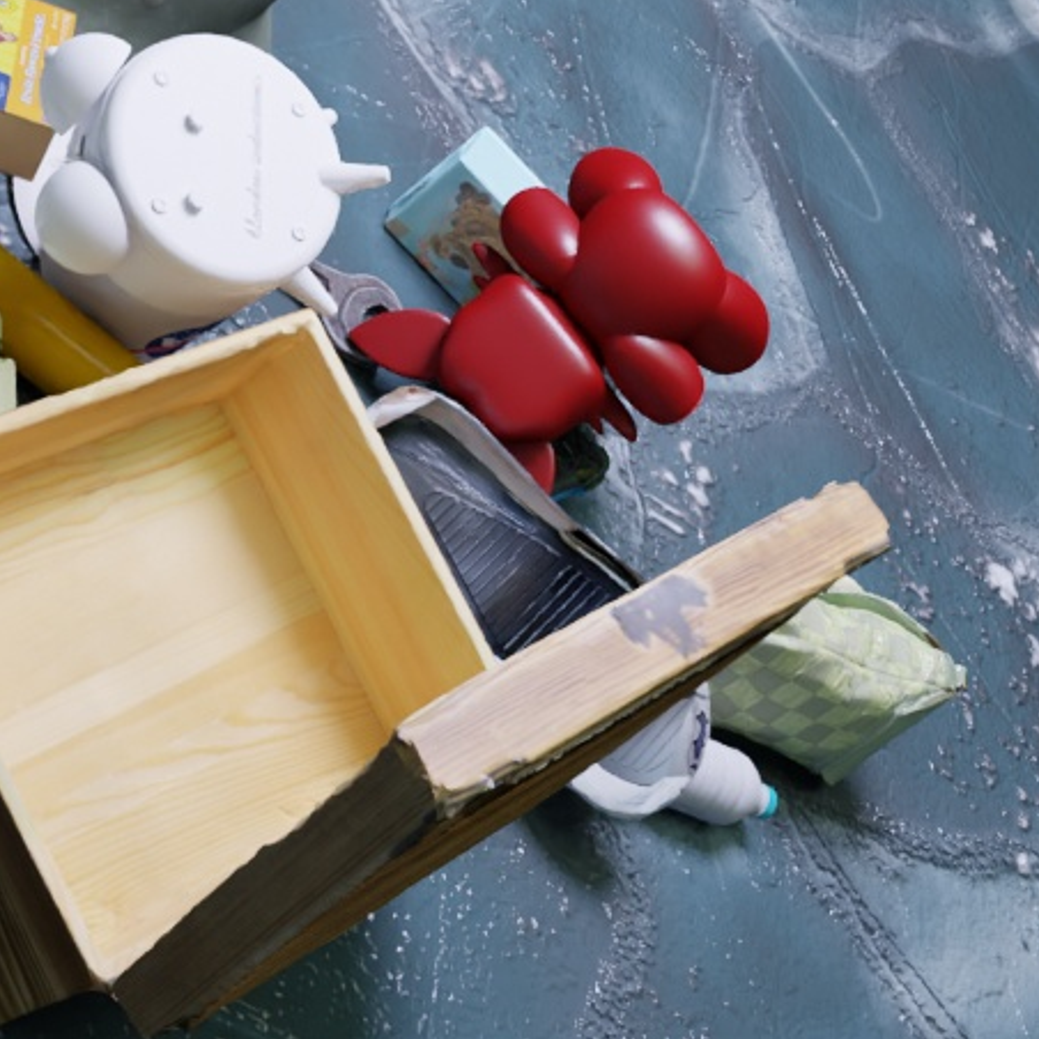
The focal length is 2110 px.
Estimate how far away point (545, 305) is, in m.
1.134
